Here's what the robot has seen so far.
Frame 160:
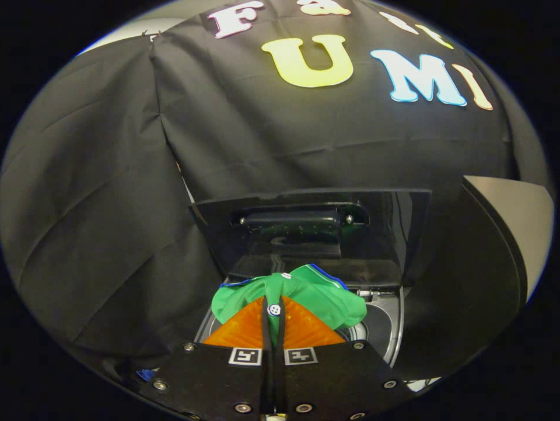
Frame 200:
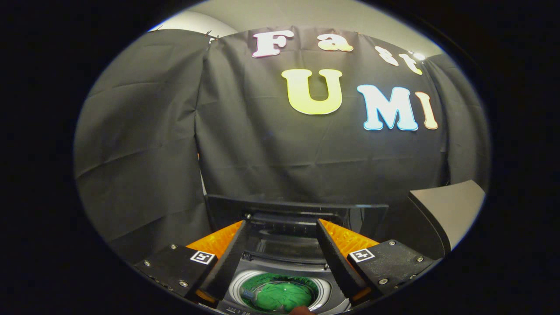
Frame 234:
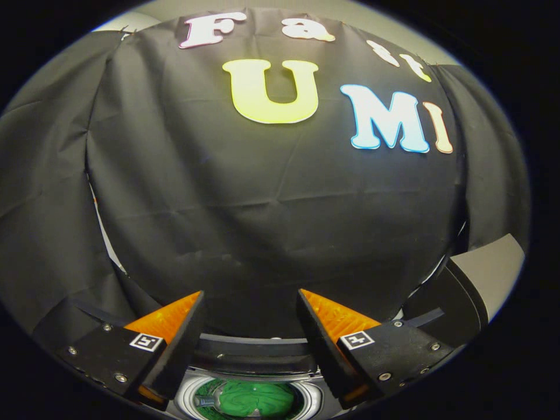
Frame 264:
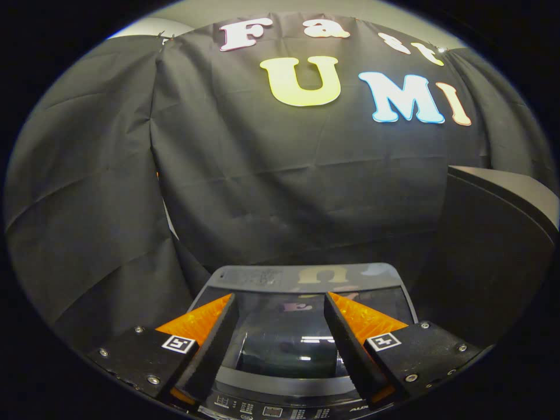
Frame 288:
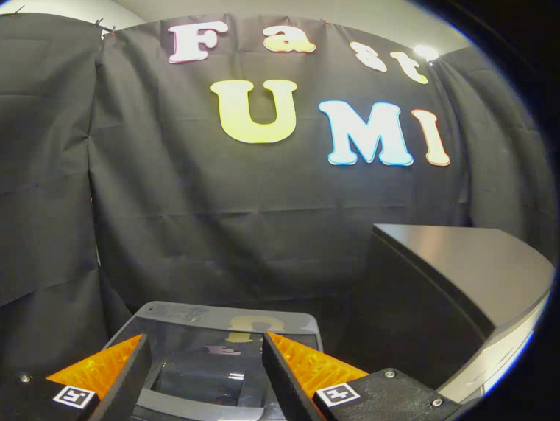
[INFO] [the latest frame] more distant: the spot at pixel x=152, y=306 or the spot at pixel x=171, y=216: the spot at pixel x=171, y=216
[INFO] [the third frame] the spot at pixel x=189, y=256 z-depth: 54.8 cm
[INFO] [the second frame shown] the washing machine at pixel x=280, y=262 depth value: 26.6 cm
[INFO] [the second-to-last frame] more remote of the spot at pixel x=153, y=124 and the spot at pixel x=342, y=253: the spot at pixel x=342, y=253
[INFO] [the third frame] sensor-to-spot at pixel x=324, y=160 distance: 57.9 cm
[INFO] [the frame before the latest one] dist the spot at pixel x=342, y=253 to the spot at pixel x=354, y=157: 45.2 cm
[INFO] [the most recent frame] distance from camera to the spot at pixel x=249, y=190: 81.3 cm
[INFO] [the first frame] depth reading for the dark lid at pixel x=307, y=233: 25.4 cm
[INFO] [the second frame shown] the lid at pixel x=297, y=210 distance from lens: 20.9 cm
